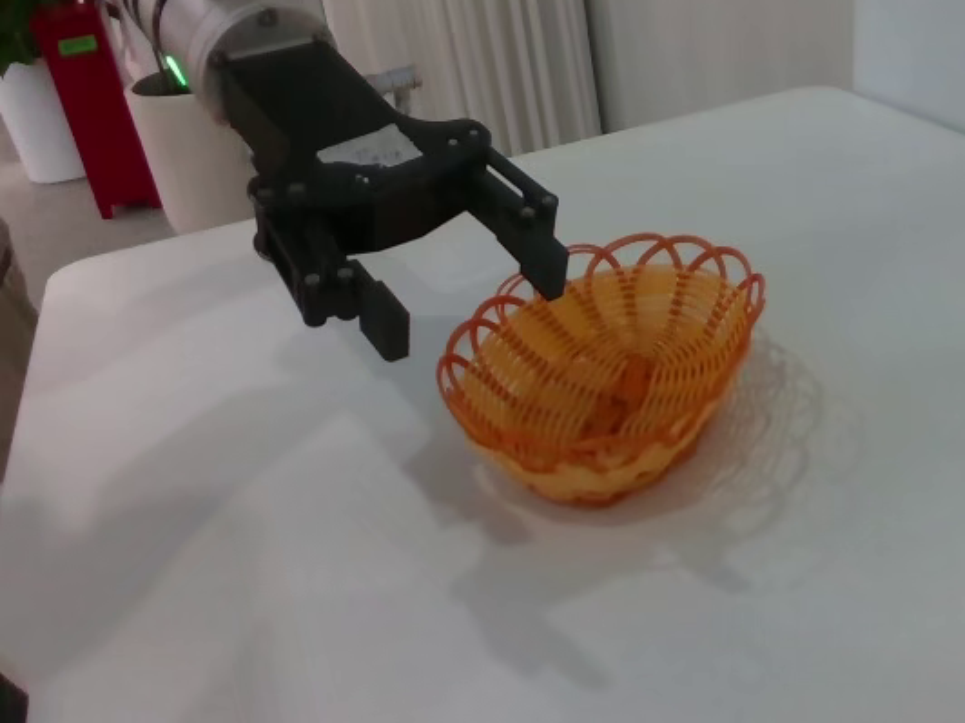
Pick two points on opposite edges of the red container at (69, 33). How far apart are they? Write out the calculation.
Actual size ≈ 49.9 cm
Edge pixels: (61, 4), (123, 205)
Size in the image = √((123 − 61)² + (205 − 4)²) = 210 px
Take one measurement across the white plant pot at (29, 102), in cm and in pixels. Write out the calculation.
Actual size ≈ 32.3 cm
Edge pixels: (14, 64), (56, 181)
Size in the image = √((56 − 14)² + (181 − 64)²) = 124 px
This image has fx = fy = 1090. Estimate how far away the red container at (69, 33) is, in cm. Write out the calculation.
Distance = focal length × actual size / size in the image = 1090 × 49.9 / 210 = 259.0 cm
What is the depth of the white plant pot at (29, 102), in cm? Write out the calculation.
Distance = focal length × actual size / size in the image = 1090 × 32.3 / 124 = 283.9 cm
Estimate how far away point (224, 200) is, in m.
2.184
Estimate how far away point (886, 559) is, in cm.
37.8
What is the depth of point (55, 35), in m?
2.607
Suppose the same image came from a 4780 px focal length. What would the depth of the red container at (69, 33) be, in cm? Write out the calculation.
Distance = focal length × actual size / size in the image = 4780 × 49.9 / 210 = 1135.8 cm
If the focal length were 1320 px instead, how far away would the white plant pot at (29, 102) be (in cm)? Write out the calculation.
Distance = focal length × actual size / size in the image = 1320 × 32.3 / 124 = 343.8 cm
